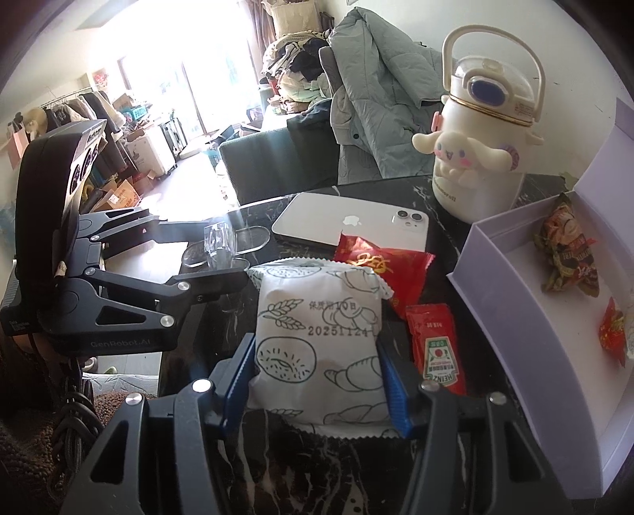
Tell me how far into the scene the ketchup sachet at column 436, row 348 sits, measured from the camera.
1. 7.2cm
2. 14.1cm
2.
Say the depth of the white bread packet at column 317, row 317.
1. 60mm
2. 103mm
2.
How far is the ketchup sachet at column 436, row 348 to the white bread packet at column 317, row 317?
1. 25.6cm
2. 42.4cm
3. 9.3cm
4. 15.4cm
3.
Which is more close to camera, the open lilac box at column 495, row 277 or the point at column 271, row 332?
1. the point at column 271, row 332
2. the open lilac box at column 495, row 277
1.
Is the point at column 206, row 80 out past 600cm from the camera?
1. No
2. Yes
1.
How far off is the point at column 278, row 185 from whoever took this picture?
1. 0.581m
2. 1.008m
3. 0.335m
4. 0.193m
2.
